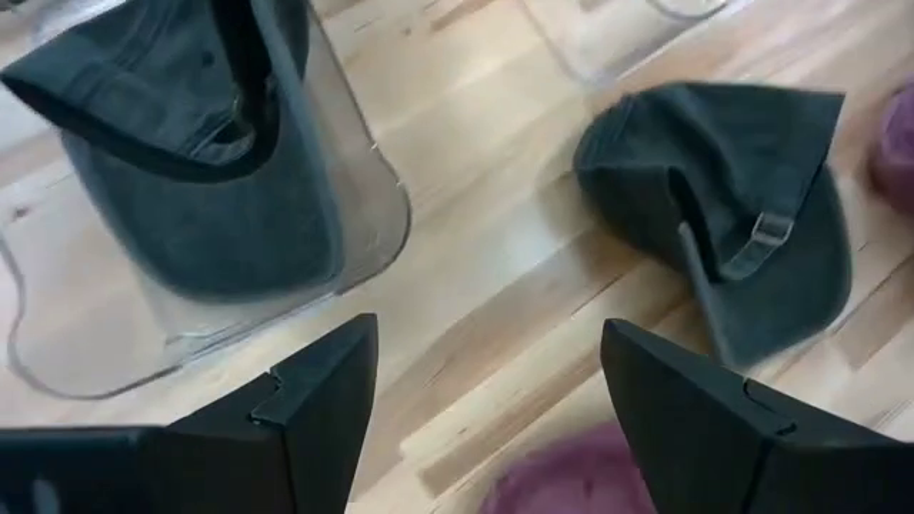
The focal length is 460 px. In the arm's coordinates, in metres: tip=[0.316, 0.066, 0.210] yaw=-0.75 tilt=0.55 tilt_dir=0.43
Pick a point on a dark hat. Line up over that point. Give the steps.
Dark hat: pixel (706, 179)
Going straight down, the gripper lands at: (408, 337)
Gap right in the image ≈ 0.187 m
Gap up in the image ≈ 0.102 m
Image right, in the arm's axes = (cos(yaw), sin(yaw)) = (cos(-0.75), sin(-0.75)) = (0.732, -0.682)
Image up, in the arm's axes = (-sin(yaw), cos(yaw)) = (0.682, 0.732)
Move = gap right × image right + gap up × image up = 0.187 × (0.732, -0.682) + 0.102 × (0.682, 0.732) = (0.206, -0.053) m
Target = tip + move = (0.316, 0.066) + (0.206, -0.053) = (0.522, 0.013) m
Length of the move = √(0.206² + (-0.053)²) = 0.213 m
Lined up before the move (within 0.02 m)? 0.213 ≥ 0.02, so no
